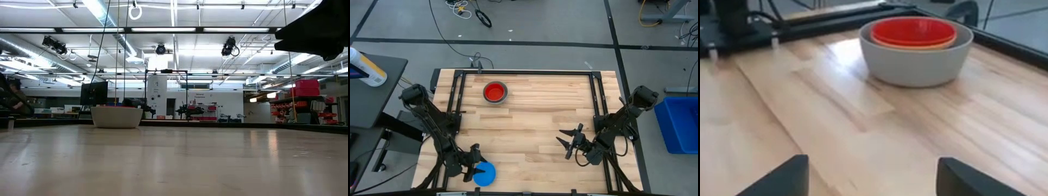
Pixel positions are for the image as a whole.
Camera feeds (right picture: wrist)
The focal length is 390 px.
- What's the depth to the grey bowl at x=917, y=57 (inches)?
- 19.6 inches.
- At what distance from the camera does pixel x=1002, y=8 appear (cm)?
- Looks like 413.1 centimeters.
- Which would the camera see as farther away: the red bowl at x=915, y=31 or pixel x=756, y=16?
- Pixel x=756, y=16 is the farther one.
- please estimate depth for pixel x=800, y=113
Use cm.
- 46.5 centimeters.
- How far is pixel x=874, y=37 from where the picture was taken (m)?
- 0.564 meters from the camera.
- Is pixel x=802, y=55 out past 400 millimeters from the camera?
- yes
